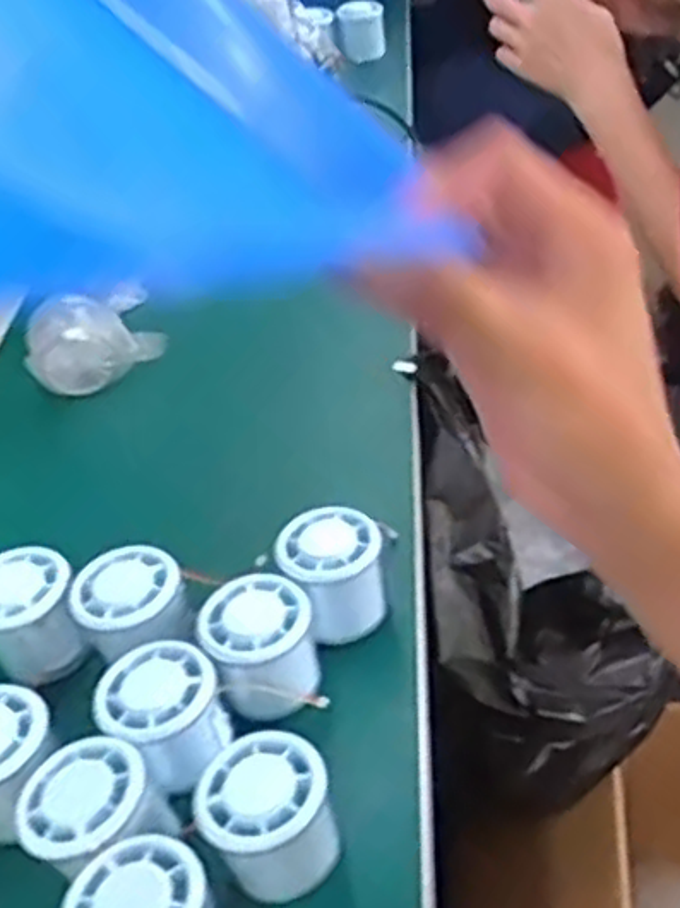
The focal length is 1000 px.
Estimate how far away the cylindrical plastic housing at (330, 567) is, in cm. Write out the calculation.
Edge pixels: (329, 505), (329, 646)
True span ≈ 8.0 cm
Apparent span = 646 - 505 = 141 px
Depth = focal length × true span / apparent span = 1000 × 8.0 / 141 = 56.7 cm
